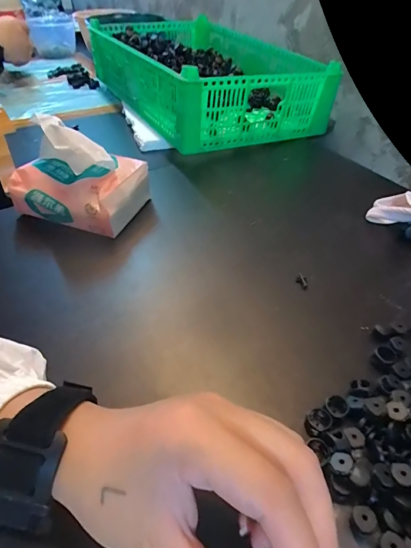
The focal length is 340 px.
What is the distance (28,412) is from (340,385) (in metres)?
0.221

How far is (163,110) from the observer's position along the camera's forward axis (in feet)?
1.771

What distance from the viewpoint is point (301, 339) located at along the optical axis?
30.0 cm

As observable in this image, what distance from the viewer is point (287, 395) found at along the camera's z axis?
0.874ft

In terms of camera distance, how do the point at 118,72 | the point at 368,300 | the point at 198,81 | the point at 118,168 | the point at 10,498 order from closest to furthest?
the point at 10,498 → the point at 368,300 → the point at 118,168 → the point at 198,81 → the point at 118,72

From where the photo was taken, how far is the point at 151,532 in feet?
0.448

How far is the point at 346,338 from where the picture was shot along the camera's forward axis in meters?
0.301

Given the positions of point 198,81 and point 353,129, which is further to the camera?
point 353,129

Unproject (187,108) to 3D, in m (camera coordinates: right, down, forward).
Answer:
(-0.025, -0.229, 0.474)

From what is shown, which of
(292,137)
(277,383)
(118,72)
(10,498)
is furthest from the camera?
(118,72)

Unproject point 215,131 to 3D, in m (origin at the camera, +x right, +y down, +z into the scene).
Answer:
(0.016, -0.216, 0.519)

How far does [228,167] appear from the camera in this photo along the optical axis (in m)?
0.542

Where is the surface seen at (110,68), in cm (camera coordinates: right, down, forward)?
(-19.2, -41.6, 69.4)

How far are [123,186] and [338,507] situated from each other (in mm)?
343

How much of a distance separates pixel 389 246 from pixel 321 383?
0.204 meters

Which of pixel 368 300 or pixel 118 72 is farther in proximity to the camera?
pixel 118 72

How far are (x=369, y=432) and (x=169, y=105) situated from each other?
0.483 meters

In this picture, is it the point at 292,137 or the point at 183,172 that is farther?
the point at 292,137

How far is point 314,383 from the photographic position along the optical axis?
0.273m

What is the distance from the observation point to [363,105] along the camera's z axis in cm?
62.0

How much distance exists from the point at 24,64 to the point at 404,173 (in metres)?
0.889

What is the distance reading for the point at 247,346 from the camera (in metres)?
0.292

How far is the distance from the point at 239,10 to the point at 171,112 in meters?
0.473
